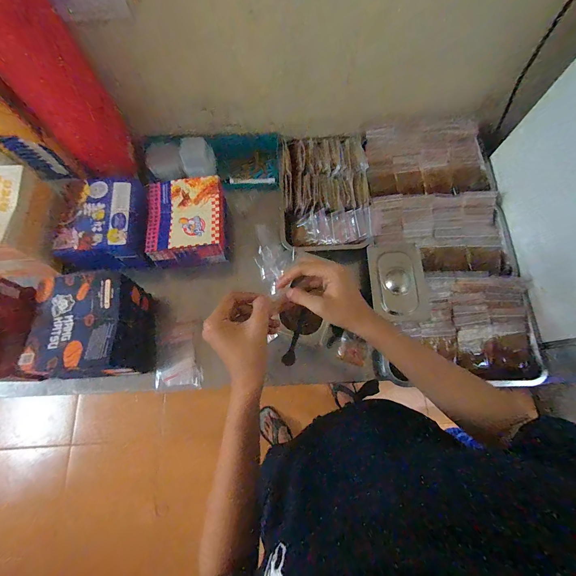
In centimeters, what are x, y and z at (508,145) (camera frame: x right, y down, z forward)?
(48.6, -31.4, 65.3)

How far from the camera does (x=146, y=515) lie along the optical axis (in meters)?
1.222

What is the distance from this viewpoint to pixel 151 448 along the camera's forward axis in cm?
142.4

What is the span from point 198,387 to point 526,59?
2.918 ft

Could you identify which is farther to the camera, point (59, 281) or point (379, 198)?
point (379, 198)

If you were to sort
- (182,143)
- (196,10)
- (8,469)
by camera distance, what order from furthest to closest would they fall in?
(8,469) > (182,143) > (196,10)

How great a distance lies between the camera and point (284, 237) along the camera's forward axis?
27.35 inches

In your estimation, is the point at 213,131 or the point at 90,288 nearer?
the point at 90,288

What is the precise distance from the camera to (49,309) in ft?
1.817

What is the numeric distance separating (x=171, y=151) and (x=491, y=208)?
0.775 metres

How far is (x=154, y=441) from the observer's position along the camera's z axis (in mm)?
1430

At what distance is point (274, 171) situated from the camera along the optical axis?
763 millimetres

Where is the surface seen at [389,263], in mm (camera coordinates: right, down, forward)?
(222, -54, 645)

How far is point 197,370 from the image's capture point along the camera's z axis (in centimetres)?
62.7

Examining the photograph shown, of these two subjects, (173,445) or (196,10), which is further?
(173,445)

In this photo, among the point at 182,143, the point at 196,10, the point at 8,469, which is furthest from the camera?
the point at 8,469

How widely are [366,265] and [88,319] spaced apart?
0.567 meters

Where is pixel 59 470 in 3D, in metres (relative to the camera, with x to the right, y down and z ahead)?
(-1.003, 0.802, 1.299)

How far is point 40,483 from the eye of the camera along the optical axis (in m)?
1.269

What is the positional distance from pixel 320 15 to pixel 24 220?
0.711 metres

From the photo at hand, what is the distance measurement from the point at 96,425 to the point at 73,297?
1.136 metres

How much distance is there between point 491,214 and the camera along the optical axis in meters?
0.684

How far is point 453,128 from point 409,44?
21.6 centimetres
